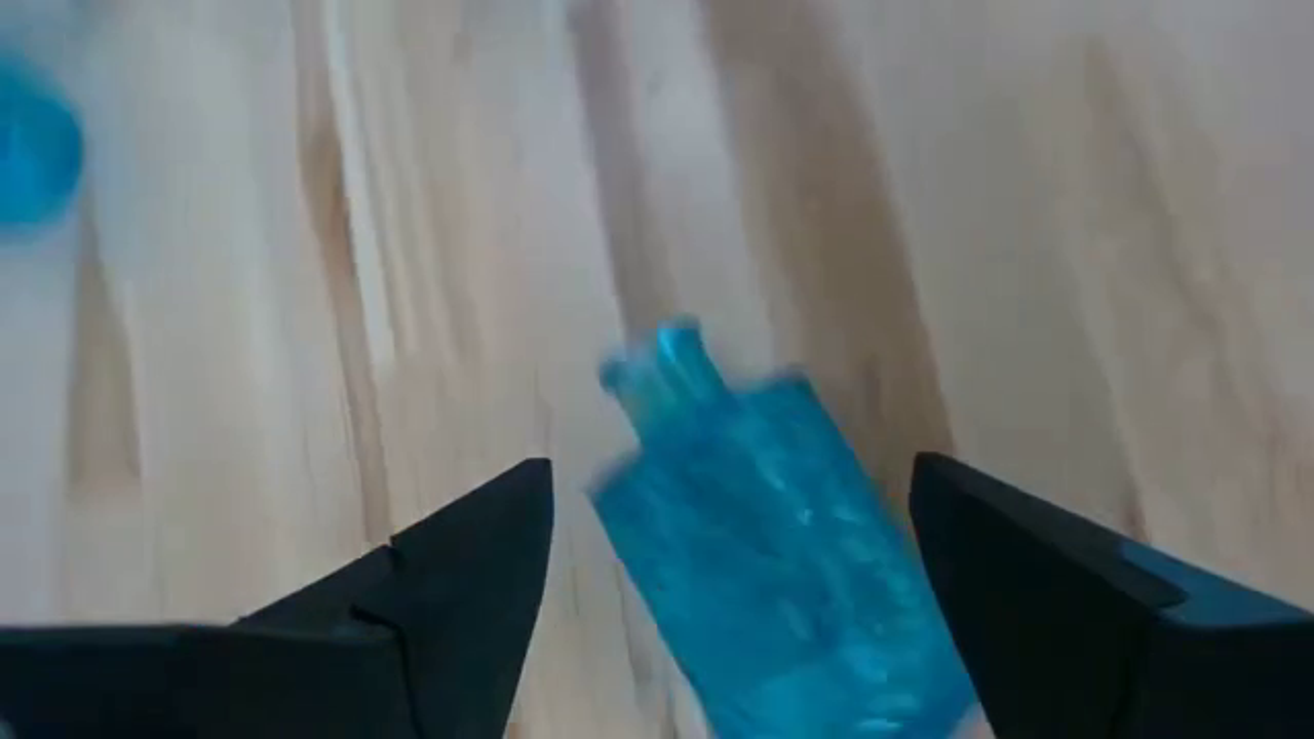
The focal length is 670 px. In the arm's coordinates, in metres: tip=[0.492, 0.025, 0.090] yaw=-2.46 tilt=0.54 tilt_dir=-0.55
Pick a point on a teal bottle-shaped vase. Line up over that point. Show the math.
Teal bottle-shaped vase: at (770, 534)
Where the gripper would land: (757, 479)
Error right in the picture ≈ 0.004 m
Error up in the picture ≈ -0.013 m
Picture right, in the arm's axes = (cos(yaw), sin(yaw)) = (cos(-2.46), sin(-2.46)) = (-0.777, -0.630)
Picture up, in the arm's axes = (-sin(yaw), cos(yaw)) = (0.630, -0.777)
Move = error right × picture right + error up × picture up = 0.004 × (-0.777, -0.630) + (-0.013) × (0.630, -0.777) = (-0.011, 0.008) m
Goal = tip + move = (0.492, 0.025) + (-0.011, 0.008) = (0.481, 0.033) m
Length of the move = √((-0.011)² + 0.008²) = 0.014 m
Lined up before moving (within 0.02 m)? 0.014 < 0.02, so yes
